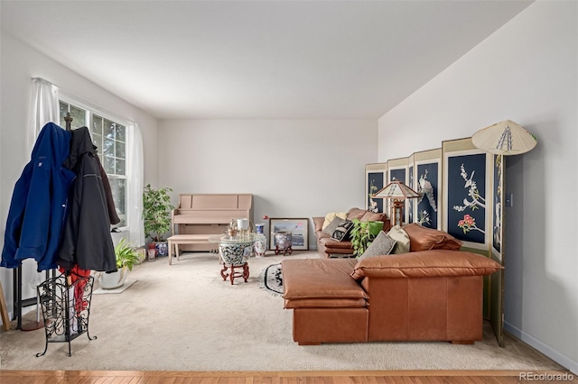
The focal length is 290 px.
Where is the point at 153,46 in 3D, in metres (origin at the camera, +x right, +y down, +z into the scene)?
(-1.37, -1.47, 2.97)

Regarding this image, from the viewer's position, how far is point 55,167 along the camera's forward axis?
7.16 ft

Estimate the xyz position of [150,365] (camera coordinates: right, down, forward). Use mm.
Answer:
(-1003, 1258, 2129)

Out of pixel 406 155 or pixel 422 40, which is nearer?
pixel 422 40

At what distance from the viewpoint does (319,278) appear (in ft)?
8.28

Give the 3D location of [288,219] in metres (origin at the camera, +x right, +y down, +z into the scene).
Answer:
(-0.01, 0.58, 6.20)

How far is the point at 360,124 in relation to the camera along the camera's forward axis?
20.6ft

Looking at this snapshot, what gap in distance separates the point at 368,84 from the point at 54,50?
3724mm

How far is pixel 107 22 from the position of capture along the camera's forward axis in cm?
255

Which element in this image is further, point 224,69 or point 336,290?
point 224,69

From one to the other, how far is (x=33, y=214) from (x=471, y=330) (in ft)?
11.2

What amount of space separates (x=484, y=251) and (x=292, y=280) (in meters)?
1.79

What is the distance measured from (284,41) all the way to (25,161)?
2.89 metres

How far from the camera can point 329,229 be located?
5039mm

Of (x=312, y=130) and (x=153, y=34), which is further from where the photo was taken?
(x=312, y=130)

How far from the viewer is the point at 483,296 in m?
2.70

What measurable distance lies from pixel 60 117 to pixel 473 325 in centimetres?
494

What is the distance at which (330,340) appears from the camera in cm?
235

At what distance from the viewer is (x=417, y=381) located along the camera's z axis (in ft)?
6.33

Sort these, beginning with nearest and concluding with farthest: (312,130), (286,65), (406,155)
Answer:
(286,65) → (406,155) → (312,130)

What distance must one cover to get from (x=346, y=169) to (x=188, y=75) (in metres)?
3.69

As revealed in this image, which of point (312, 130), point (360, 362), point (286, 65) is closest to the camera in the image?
point (360, 362)

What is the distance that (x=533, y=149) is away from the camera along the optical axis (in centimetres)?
236
